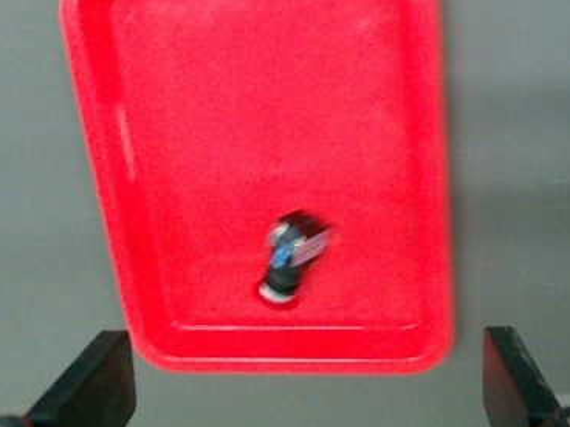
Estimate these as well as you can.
the red tray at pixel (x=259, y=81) left-right relation to gripper - Left
fingers to the red tray forward along the tool axis - 29.3 cm
Hand cam up/down from the tool axis for the red tray - Up
